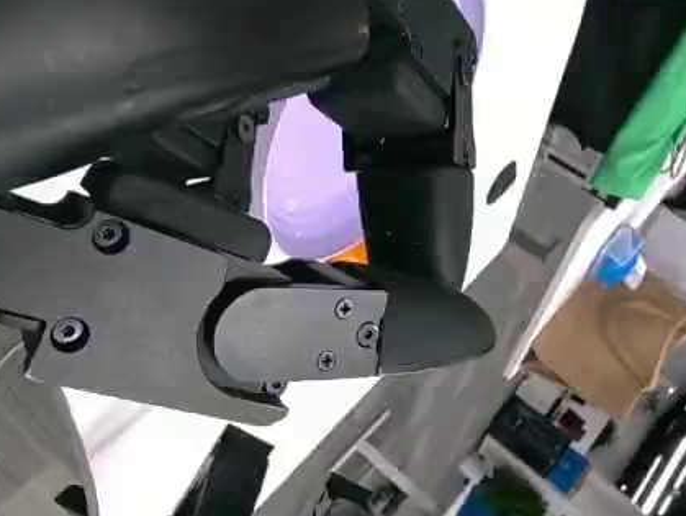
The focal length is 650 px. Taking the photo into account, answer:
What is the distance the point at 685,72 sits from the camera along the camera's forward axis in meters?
0.757

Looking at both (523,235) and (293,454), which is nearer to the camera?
(293,454)

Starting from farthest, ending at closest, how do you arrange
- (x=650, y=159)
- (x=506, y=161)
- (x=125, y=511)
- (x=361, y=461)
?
(x=361, y=461) → (x=650, y=159) → (x=506, y=161) → (x=125, y=511)

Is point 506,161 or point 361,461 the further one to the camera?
point 361,461

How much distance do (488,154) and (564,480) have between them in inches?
247.13

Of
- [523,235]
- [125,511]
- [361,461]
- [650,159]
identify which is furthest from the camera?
[361,461]

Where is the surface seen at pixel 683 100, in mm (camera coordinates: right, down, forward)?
(439, -203, 797)

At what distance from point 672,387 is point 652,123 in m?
6.114

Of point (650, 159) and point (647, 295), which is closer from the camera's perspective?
point (650, 159)

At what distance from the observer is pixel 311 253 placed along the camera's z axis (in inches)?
16.15

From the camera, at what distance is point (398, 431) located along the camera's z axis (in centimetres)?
421.4

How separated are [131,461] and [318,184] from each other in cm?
22.0

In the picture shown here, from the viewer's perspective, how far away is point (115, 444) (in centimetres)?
40.5

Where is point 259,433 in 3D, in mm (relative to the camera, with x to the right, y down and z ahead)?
(-73, 156, 584)

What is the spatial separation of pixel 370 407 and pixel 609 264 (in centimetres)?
247.7

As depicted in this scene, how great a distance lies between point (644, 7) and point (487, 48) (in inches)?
14.86

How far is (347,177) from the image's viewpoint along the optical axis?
432 mm

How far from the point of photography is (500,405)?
676.4 centimetres

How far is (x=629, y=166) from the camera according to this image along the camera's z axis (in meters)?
0.880

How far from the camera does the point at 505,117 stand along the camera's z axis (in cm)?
60.8

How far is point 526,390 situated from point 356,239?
642.2 centimetres

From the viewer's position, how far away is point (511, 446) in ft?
20.882

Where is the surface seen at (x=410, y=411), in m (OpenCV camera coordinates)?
(0.432, 0.983, 4.140)
